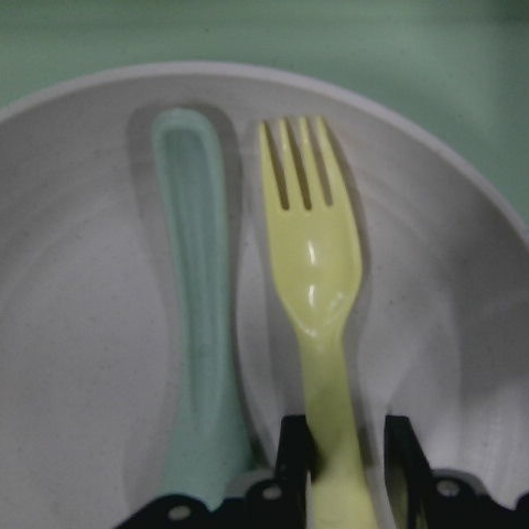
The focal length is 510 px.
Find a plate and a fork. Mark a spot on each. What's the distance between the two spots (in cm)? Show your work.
Plate: pixel (463, 341), depth ≈ 15.0 cm
Fork: pixel (313, 239), depth ≈ 13.6 cm
Difference across the image ≈ 5.3 cm
Depth difference = 15.0 - 13.6 = 1.4 cm
Distance = √(difference across the image² + depth difference²) = √(5.3² + 1.4²) = 5.5 cm
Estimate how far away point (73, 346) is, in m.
0.148
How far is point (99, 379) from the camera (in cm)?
15.1
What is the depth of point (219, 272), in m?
0.141
